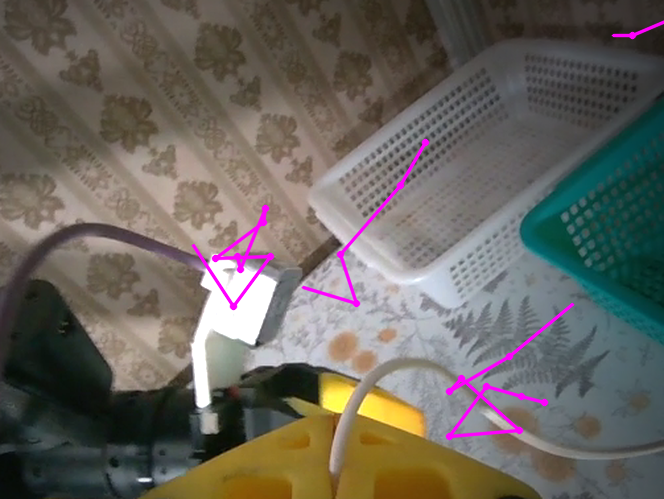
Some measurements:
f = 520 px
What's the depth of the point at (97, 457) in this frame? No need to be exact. The depth at the point at (97, 457) is 24 cm.
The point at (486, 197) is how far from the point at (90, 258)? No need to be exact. The actual distance between the point at (90, 258) and the point at (486, 197) is close to 50 cm.
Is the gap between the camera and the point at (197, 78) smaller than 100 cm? yes
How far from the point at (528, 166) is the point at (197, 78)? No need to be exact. The distance from the point at (197, 78) to the point at (528, 166) is 42 cm.
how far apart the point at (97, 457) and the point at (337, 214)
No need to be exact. The Euclidean distance from the point at (97, 457) to the point at (337, 214) measures 40 cm.
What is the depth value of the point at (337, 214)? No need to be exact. The point at (337, 214) is at a depth of 60 cm.
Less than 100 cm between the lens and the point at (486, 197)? yes
